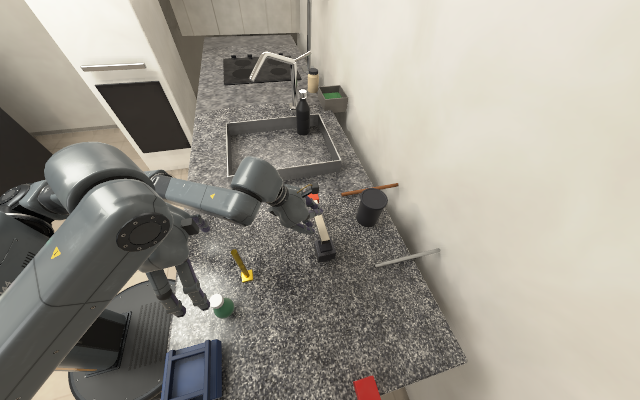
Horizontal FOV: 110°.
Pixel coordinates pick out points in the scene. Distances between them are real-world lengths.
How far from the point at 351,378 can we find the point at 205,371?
1.165 ft

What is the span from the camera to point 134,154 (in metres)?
2.361

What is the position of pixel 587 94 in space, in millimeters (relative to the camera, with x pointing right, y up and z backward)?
(449, 177, -381)

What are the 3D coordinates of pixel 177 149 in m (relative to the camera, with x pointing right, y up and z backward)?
(-1.300, 0.461, -2.071)

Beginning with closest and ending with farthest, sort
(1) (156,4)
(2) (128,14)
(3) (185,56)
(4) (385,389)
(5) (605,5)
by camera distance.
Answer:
(5) (605,5)
(4) (385,389)
(2) (128,14)
(1) (156,4)
(3) (185,56)

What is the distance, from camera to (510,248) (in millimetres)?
555

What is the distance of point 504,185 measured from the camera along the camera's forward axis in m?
0.542

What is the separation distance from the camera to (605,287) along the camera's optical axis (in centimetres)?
40.1

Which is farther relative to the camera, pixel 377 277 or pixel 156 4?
pixel 156 4

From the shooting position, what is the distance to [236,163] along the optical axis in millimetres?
1043

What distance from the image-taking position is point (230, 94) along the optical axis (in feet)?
4.665

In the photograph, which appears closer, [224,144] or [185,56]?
[224,144]

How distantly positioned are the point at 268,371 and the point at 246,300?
0.630 feet

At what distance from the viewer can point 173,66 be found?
1839 mm

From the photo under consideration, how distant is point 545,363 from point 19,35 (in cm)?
371.1

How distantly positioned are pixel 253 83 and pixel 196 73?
1351mm

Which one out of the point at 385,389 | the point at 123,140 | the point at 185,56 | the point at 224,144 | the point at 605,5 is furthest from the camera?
the point at 123,140

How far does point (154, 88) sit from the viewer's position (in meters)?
1.652

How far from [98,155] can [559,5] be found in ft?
2.409

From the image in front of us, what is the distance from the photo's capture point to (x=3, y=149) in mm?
1735

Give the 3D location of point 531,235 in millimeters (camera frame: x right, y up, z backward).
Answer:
(469, -79, -504)

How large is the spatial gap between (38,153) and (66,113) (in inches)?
25.47

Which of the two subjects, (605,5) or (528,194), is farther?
(528,194)
